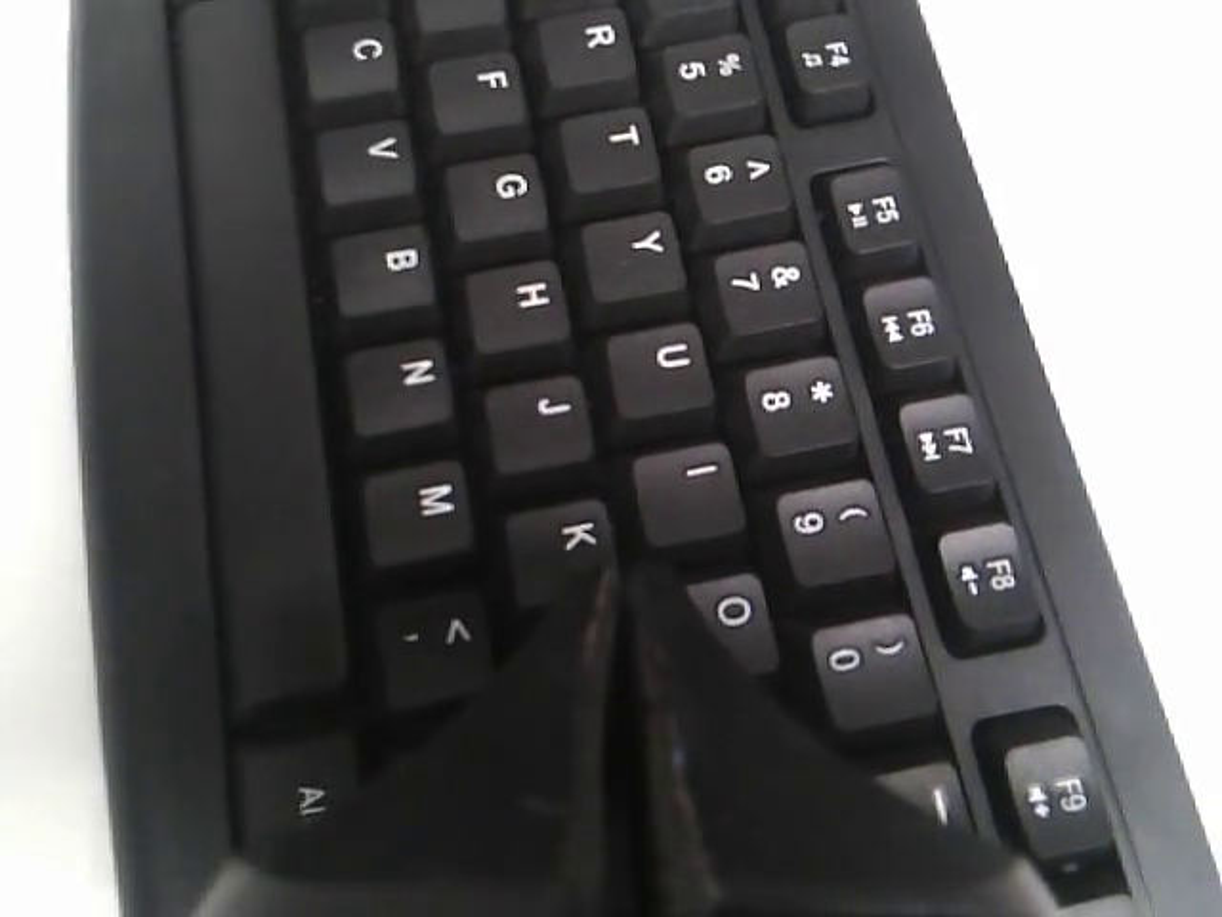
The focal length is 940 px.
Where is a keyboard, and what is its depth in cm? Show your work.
Pixel: (480, 325)
Edge pixels: (86, 458), (1072, 458)
Size in pixels = 1072 - 86 = 986 px
Actual size ≈ 14.5 cm
Distance = focal length * actual size / size in pixels = 940 * 14.5 / 986 = 13.8 cm
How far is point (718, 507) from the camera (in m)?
0.133
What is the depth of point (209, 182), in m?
0.149
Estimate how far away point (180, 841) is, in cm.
12.4
